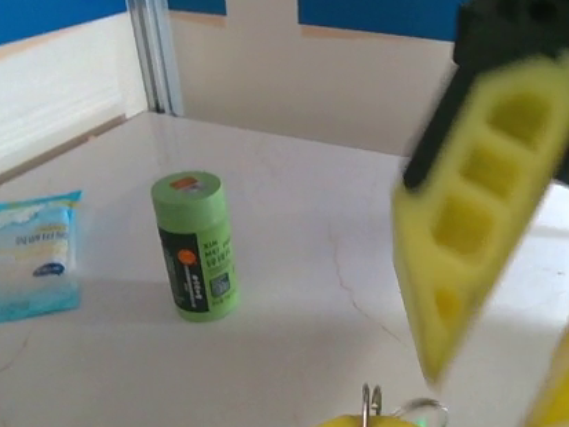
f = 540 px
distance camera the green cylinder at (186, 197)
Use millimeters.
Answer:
It's 370 mm away.
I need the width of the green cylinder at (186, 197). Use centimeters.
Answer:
4.9 cm
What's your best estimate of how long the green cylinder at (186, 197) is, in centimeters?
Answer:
11.4 cm end to end.
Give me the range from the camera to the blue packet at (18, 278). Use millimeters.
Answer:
Around 444 mm.
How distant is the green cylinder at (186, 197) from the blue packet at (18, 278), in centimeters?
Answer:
My estimate is 19.0 cm.
